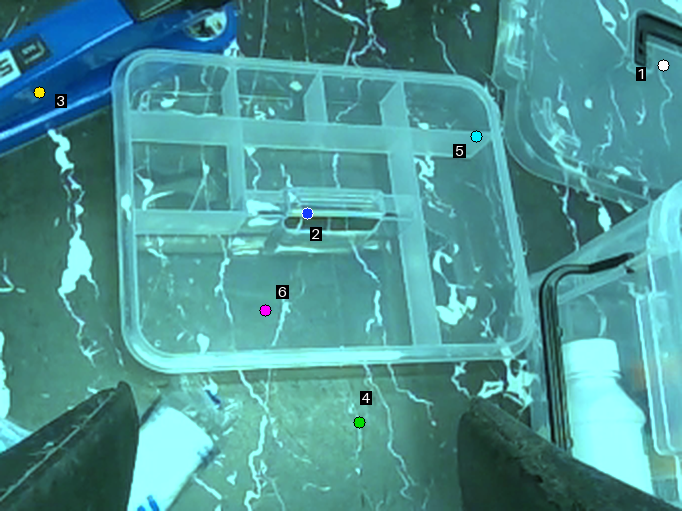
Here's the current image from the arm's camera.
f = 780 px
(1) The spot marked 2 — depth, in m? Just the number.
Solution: 0.378
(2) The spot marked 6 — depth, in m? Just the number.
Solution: 0.378
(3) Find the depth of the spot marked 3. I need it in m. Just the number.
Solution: 0.348
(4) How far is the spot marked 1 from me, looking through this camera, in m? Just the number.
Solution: 0.528
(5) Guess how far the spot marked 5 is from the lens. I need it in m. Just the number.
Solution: 0.430
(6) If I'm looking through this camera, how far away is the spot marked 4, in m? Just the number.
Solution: 0.375
